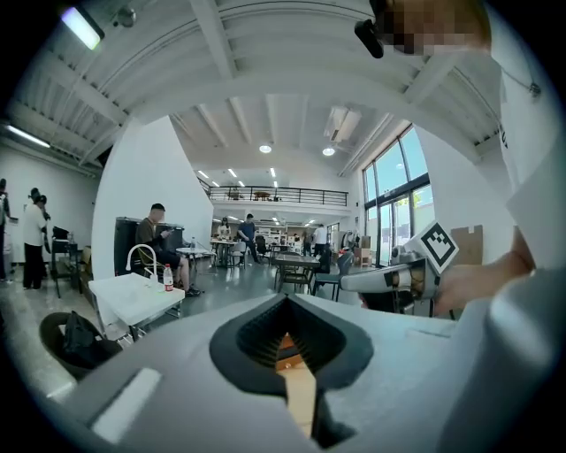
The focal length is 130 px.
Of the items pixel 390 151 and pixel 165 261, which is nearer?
pixel 165 261

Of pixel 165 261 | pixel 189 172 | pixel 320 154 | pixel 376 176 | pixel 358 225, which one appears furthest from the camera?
pixel 320 154

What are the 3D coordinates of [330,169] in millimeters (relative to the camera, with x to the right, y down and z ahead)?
(2434, -3168, 6556)

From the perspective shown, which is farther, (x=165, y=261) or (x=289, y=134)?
(x=289, y=134)

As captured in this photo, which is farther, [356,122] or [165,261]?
[356,122]

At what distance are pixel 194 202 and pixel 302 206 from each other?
4460 millimetres

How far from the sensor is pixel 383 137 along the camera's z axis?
343.8cm

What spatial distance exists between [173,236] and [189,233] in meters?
1.257

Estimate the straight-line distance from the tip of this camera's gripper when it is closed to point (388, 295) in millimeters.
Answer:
220

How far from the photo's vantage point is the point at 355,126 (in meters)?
4.170

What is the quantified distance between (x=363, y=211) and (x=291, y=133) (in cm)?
505.6

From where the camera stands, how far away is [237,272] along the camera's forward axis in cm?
333.6

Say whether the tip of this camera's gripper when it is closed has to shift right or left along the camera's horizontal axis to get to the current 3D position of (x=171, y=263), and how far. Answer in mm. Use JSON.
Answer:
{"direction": "left", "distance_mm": 1500}

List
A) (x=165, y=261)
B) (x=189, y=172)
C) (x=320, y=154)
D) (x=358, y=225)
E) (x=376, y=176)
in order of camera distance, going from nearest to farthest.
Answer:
(x=165, y=261)
(x=189, y=172)
(x=376, y=176)
(x=358, y=225)
(x=320, y=154)

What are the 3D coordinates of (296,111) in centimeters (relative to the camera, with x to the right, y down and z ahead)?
(50.1, -481.8, 444.6)

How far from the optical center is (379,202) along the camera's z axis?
440.0cm

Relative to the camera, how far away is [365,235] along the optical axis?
5.338 metres

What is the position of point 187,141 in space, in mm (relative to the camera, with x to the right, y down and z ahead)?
(-5347, -4872, 5651)

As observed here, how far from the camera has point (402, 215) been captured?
3319 mm

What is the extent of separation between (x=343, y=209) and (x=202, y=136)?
818.5 centimetres

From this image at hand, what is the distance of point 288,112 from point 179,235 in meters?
5.931

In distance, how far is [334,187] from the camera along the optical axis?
21.407 feet

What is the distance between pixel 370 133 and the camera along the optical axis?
3.595 metres

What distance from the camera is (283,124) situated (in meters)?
5.201

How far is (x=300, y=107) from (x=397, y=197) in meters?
4.914

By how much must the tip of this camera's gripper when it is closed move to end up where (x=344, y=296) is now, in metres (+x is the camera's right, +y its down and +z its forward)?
(1.045, 1.143, 1.976)

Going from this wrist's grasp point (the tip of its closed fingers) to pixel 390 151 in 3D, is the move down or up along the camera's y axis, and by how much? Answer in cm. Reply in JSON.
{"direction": "up", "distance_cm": 282.9}
